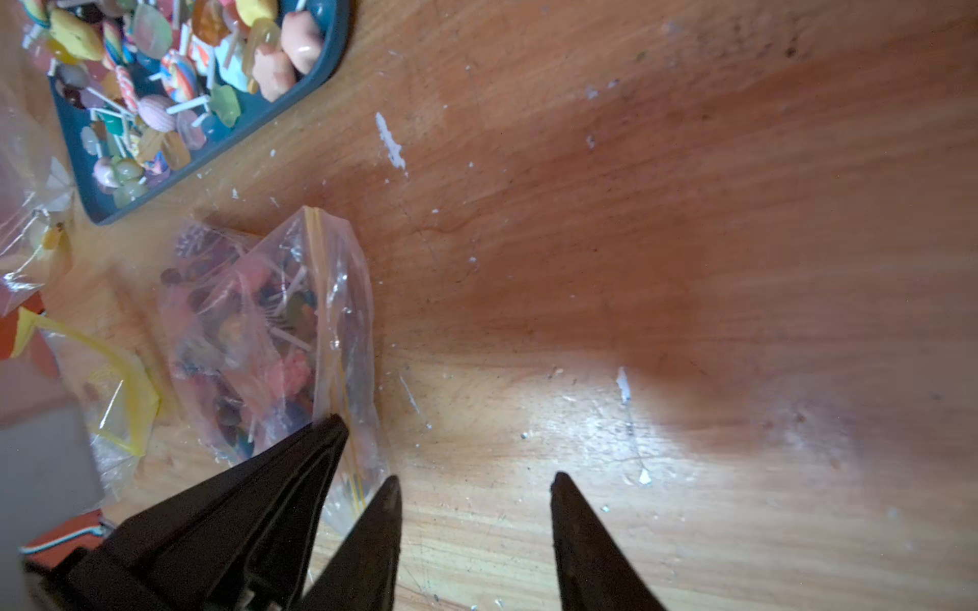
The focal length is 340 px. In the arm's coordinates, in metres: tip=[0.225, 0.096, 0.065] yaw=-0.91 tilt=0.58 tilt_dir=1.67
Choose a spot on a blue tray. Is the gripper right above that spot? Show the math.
Blue tray: at (103, 206)
Going straight down, the gripper lands at: (545, 407)
Gap right in the picture ≈ -0.435 m
Gap up in the picture ≈ 0.090 m
Picture right, in the arm's axes = (cos(yaw), sin(yaw)) = (cos(-0.91), sin(-0.91)) = (0.614, -0.790)
Picture up, in the arm's axes = (-sin(yaw), cos(yaw)) = (0.790, 0.614)
Move = gap right × picture right + gap up × picture up = -0.435 × (0.614, -0.790) + 0.090 × (0.790, 0.614) = (-0.196, 0.399) m
Goal = tip + move = (0.225, 0.096) + (-0.196, 0.399) = (0.029, 0.495) m
Distance to move = √((-0.196)² + 0.399²) = 0.445 m
Lined up (within 0.02 m)? 0.445 ≥ 0.02, so no
